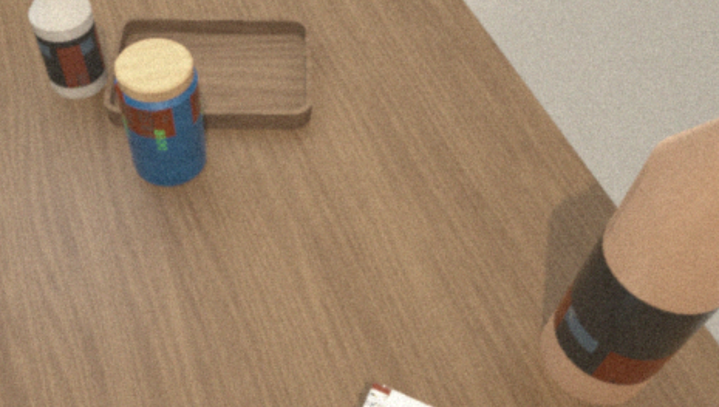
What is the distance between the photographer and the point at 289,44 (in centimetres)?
85.2

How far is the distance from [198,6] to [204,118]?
19.3 cm

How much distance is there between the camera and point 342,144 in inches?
30.51

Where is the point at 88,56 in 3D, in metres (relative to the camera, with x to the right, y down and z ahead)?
(-0.275, -0.149, 0.750)

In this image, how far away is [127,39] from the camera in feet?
2.744

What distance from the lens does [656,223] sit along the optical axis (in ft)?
1.541

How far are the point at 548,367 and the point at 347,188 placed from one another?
24.5 centimetres

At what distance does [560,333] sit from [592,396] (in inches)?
2.39

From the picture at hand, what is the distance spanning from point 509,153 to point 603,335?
0.877ft

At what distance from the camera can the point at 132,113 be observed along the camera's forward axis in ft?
2.105

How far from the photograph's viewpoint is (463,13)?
0.911 metres

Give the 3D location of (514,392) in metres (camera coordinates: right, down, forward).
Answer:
(0.124, 0.153, 0.634)

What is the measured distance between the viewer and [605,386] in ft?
1.993

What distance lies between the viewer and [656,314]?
517 mm

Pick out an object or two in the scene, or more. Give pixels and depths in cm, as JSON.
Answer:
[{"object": "tray", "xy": [234, 67], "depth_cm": 82.4}, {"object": "bottle", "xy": [682, 243], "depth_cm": 46.2}, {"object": "jar", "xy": [161, 110], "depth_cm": 63.5}]
